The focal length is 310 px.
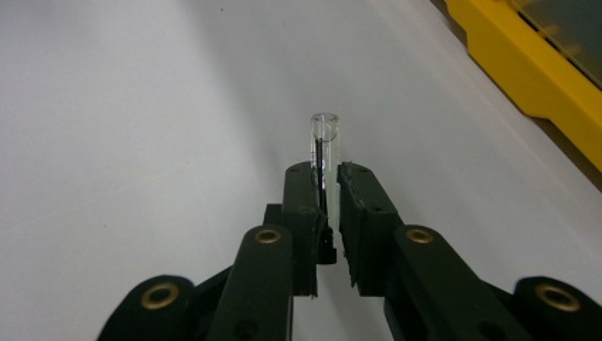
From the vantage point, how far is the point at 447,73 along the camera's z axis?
17.5 cm

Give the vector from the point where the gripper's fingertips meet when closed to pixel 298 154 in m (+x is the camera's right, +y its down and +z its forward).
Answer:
(-0.010, -0.014, 0.036)

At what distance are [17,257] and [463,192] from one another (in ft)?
0.629

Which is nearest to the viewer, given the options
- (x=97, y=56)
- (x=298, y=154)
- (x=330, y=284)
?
(x=330, y=284)

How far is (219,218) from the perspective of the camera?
0.436 feet

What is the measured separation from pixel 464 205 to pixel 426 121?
0.047m

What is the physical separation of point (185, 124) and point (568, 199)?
0.187 m

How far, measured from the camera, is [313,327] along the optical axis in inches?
4.59

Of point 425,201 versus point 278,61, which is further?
point 278,61

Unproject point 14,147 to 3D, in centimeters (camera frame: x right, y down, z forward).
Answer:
(-13.4, -1.1, 14.3)

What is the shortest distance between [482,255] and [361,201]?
0.086 m

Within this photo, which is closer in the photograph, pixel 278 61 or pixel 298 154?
pixel 298 154

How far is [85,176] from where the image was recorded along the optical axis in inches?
5.45

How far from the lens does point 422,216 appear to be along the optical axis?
0.137 metres

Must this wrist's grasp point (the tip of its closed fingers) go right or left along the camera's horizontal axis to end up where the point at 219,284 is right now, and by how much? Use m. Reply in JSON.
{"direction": "left", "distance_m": 0.026}

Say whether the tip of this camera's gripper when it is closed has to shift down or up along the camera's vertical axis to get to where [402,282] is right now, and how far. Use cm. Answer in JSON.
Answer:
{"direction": "down", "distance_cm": 1.8}

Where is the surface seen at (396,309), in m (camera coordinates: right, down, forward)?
(0.021, 0.031, 0.068)

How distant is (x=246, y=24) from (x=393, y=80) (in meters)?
0.093

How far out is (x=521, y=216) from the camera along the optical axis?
0.457 feet

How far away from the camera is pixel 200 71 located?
0.168 m

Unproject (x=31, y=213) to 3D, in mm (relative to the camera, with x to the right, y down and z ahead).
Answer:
(-114, 19, 130)

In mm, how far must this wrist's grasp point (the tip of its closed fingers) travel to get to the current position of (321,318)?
51

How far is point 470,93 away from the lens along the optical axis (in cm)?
16.9

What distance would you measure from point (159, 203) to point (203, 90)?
0.211ft

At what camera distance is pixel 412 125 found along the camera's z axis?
0.519 feet

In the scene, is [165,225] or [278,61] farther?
[278,61]

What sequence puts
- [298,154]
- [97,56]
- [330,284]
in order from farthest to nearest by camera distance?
[97,56], [298,154], [330,284]
